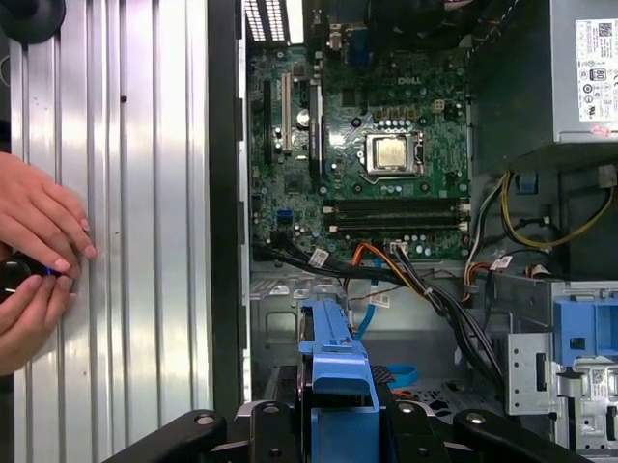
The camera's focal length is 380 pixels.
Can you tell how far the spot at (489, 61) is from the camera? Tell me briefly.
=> Maybe 40 cm.
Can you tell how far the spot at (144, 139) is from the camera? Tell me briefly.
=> Maybe 46 cm.
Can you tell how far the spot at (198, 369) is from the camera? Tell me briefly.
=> Maybe 45 cm.
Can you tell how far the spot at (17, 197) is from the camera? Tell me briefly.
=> Maybe 41 cm.
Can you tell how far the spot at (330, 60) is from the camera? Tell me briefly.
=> Maybe 44 cm.
